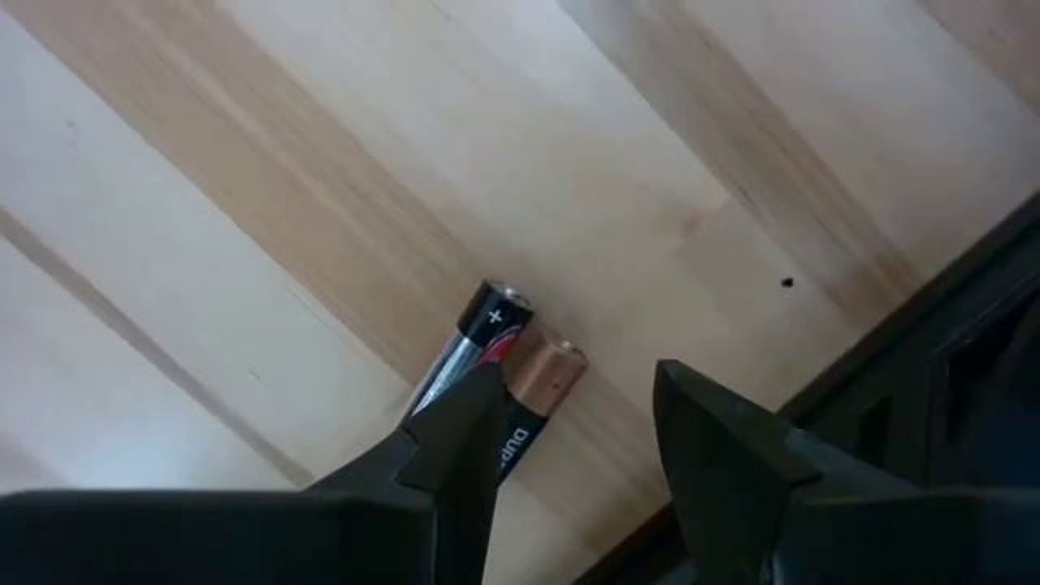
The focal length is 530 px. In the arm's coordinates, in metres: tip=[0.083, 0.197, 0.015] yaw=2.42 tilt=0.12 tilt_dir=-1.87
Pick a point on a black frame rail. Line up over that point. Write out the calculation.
Black frame rail: pixel (910, 340)
Going straight down, the gripper lands at: (576, 355)
Error right in the image ~ 0.076 m
Error up in the image ~ 0.006 m
Image right, in the arm's axes = (cos(yaw), sin(yaw)) = (cos(2.42), sin(2.42)) = (-0.751, 0.661)
Image up, in the arm's axes = (-sin(yaw), cos(yaw)) = (-0.661, -0.751)
Move = error right * image right + error up * image up = 0.076 * (-0.751, 0.661) + 0.006 * (-0.661, -0.751) = (-0.061, 0.046) m
Goal = tip + move = (0.083, 0.197) + (-0.061, 0.046) = (0.022, 0.243) m
Length of the move = sqrt((-0.061)**2 + 0.046**2) = 0.076 m
Lined up before moving (within 0.02 m)? 0.076 >= 0.02, so no
